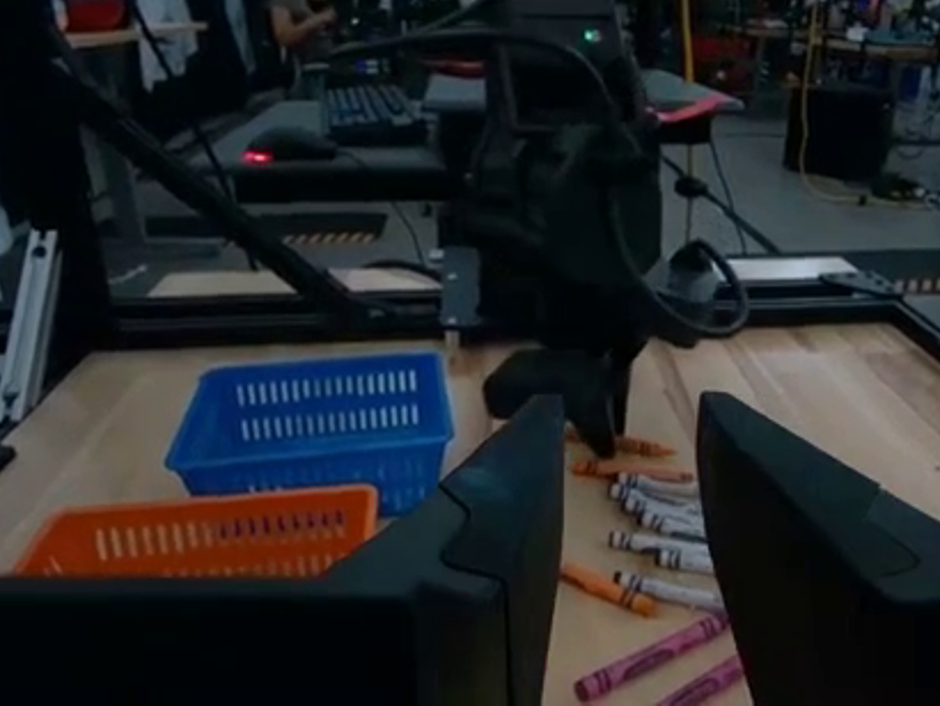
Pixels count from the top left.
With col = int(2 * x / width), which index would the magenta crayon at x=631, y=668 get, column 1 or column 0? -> Column 1.
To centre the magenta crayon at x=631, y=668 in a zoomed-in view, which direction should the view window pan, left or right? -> Right.
